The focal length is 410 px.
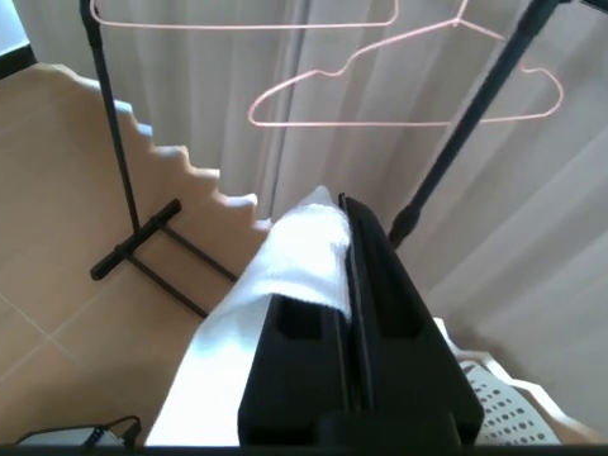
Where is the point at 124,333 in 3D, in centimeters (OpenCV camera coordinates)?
(-56.4, 33.3, 128.7)

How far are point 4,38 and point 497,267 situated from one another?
206.7 centimetres

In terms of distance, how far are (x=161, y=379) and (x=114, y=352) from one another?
0.169 metres

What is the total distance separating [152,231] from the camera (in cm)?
148.4

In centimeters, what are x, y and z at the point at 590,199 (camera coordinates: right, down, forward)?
(60.1, -6.0, 85.6)

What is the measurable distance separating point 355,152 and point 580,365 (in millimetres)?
900

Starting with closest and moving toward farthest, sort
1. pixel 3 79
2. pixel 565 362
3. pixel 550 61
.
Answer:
pixel 550 61 → pixel 565 362 → pixel 3 79

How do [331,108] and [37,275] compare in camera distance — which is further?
[37,275]

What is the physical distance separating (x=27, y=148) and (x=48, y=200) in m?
0.290

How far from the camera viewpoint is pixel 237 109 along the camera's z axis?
49.36 inches

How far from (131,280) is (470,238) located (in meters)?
1.081

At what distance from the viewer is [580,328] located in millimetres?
1088

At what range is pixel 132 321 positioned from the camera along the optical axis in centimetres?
131.1

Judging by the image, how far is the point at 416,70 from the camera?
89.8 cm

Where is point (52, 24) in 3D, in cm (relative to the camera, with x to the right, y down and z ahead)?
(-102.1, -82.6, 165.1)

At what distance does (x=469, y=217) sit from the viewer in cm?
108.6

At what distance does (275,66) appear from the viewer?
110.9 cm

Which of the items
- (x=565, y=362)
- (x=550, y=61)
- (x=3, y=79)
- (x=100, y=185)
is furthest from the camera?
(x=3, y=79)

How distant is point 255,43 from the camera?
1.070m

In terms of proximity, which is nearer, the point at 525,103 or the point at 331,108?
the point at 525,103

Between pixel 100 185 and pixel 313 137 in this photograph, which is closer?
pixel 313 137

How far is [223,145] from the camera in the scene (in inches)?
54.66

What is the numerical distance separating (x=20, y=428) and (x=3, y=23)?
154.7 centimetres
